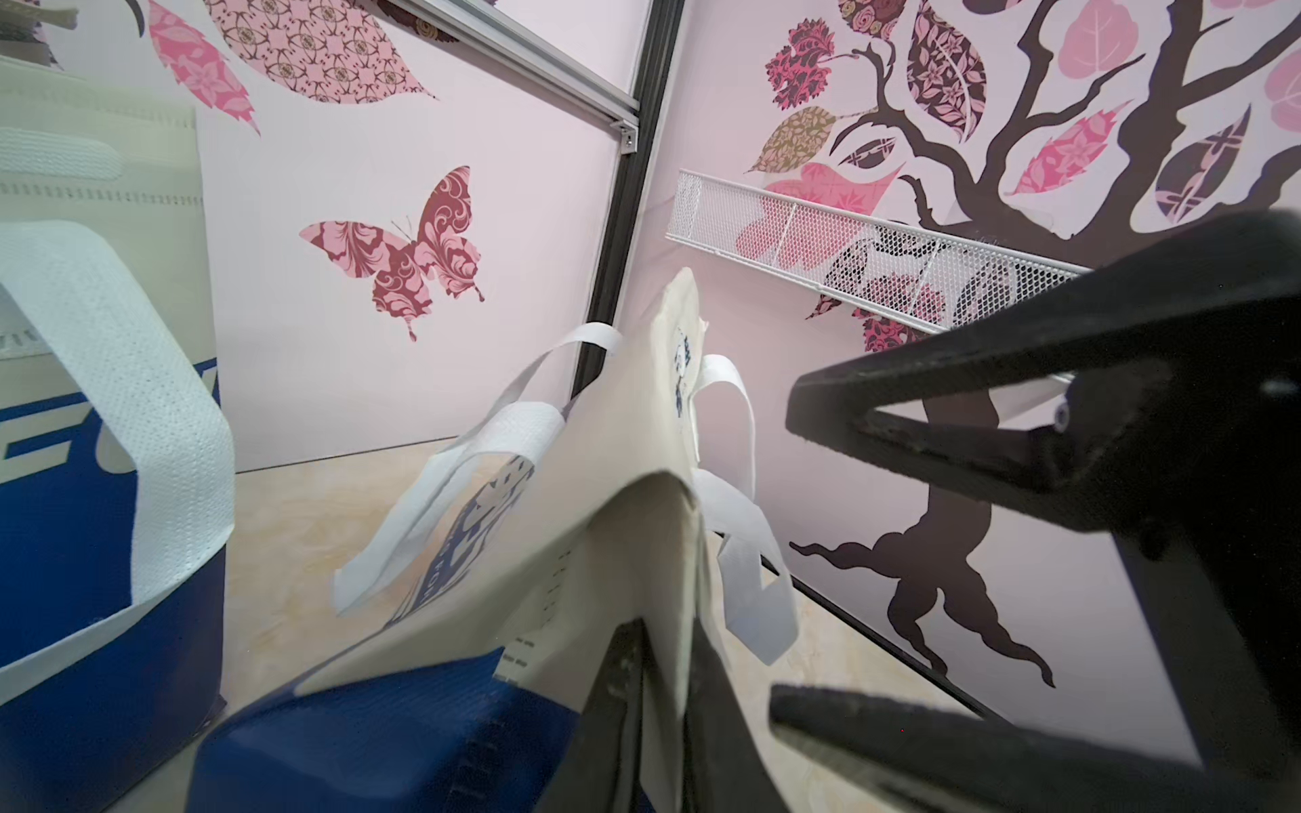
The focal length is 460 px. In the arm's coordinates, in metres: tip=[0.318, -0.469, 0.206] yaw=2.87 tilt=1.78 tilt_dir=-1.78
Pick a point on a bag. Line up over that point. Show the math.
Bag: pixel (115, 433)
Spot straight below the gripper: (655, 648)
Error right in the image ≈ -0.146 m
Error up in the image ≈ 0.034 m
Image right, in the arm's axes = (cos(yaw), sin(yaw)) = (cos(2.87), sin(2.87)) = (-0.963, 0.268)
Image up, in the arm's axes = (-sin(yaw), cos(yaw)) = (-0.268, -0.963)
Move = error right × image right + error up × image up = -0.146 × (-0.963, 0.268) + 0.034 × (-0.268, -0.963) = (0.131, -0.072) m
New position = tip + move = (0.318, -0.469) + (0.131, -0.072) = (0.449, -0.541) m
Length of the move = √(0.131² + (-0.072)²) = 0.149 m
Lined up already (within 0.02 m)? 0.149 ≥ 0.02, so no
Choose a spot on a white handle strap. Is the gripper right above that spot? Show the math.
White handle strap: pixel (196, 452)
Spot straight below the gripper: (655, 648)
Error right in the image ≈ -0.138 m
Error up in the image ≈ 0.048 m
Image right, in the arm's axes = (cos(yaw), sin(yaw)) = (cos(2.87), sin(2.87)) = (-0.963, 0.268)
Image up, in the arm's axes = (-sin(yaw), cos(yaw)) = (-0.268, -0.963)
Move = error right × image right + error up × image up = -0.138 × (-0.963, 0.268) + 0.048 × (-0.268, -0.963) = (0.120, -0.083) m
New position = tip + move = (0.318, -0.469) + (0.120, -0.083) = (0.438, -0.552) m
Length of the move = √(0.120² + (-0.083)²) = 0.146 m
Lined up (within 0.02 m)? 0.146 ≥ 0.02, so no
